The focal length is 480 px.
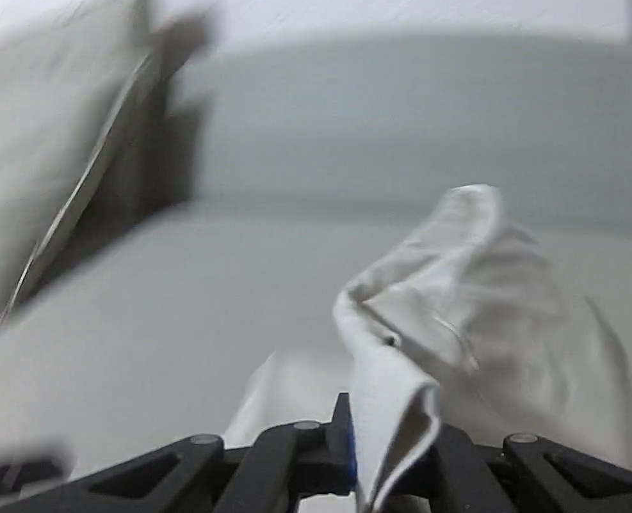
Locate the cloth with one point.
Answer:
(460,297)

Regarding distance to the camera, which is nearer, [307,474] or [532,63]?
[307,474]

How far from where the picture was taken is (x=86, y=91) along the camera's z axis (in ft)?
2.070

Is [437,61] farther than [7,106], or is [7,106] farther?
[7,106]

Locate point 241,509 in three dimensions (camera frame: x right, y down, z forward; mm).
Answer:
(-12, 37, 63)

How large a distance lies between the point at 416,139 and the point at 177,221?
14.14 inches

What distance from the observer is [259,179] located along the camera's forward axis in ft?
2.262

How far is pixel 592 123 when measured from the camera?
478mm

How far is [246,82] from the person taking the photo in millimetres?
687

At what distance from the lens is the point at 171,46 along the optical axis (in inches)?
33.57

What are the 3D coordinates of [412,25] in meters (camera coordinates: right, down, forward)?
(0.136, -0.353, 0.651)

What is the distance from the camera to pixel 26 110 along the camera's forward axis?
2.159ft

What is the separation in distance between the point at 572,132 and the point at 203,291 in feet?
1.485

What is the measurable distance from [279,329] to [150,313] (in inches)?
5.79

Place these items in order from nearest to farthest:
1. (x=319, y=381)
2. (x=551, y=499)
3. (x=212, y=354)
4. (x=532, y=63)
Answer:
1. (x=551, y=499)
2. (x=319, y=381)
3. (x=212, y=354)
4. (x=532, y=63)

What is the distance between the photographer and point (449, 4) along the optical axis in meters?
0.612

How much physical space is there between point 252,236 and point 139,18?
473 millimetres

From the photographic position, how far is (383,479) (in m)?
0.087
